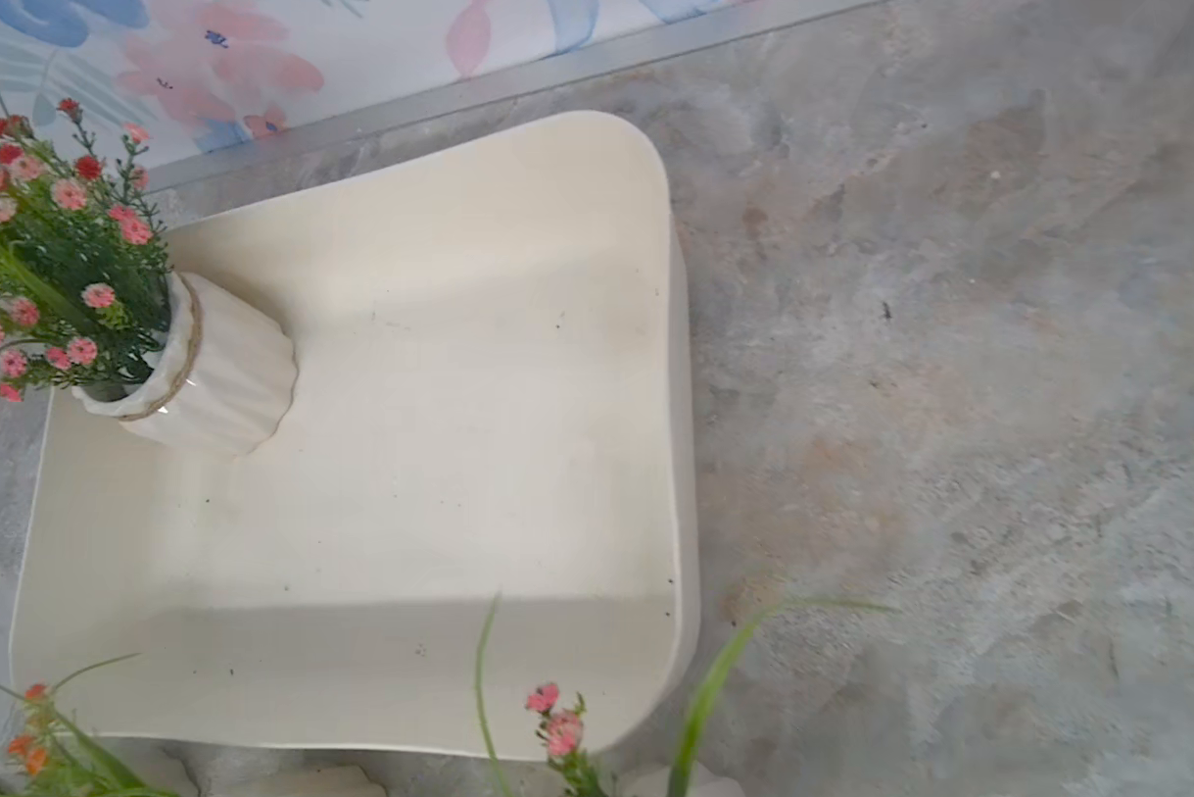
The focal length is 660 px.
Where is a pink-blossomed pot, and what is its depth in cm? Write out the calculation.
Position in the image: (211, 400)
Opposite edges: (155, 440), (240, 300)
Apparent span = √((240 − 155)² + (440 − 300)²) = 164 px
True span ≈ 8.7 cm
Depth = focal length × true span / apparent span = 660 × 8.7 / 164 = 35.0 cm
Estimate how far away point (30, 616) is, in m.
0.338
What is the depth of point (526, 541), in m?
0.341
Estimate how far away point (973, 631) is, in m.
0.274
